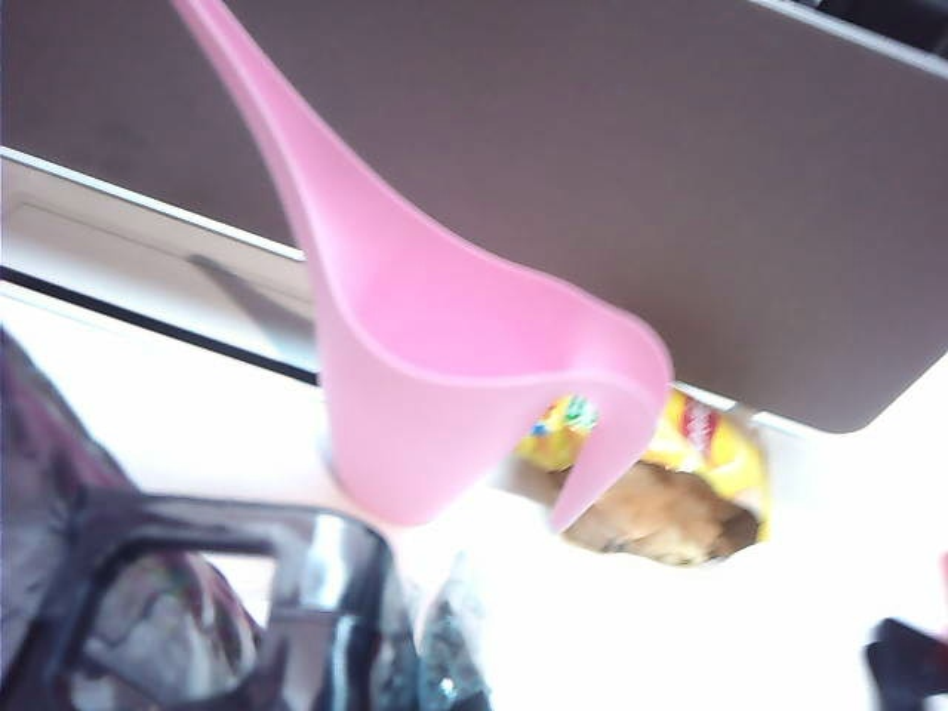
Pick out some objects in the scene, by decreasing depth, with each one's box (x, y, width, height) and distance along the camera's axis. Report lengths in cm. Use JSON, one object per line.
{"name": "yellow snack bag", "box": [517, 390, 252, 151], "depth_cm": 52.9}
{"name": "brown plush toy", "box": [564, 462, 194, 102], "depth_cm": 52.4}
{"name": "gray laptop", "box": [3, 0, 945, 431], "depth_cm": 48.3}
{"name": "pink watering can", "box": [172, 0, 499, 529], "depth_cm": 43.1}

